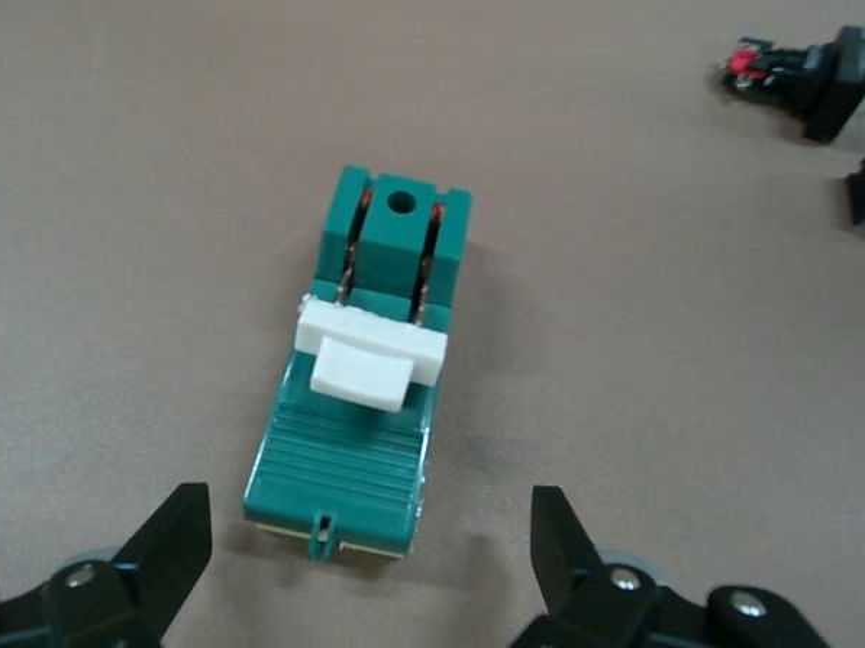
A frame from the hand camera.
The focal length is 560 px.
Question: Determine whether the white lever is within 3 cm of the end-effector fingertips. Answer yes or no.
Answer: No.

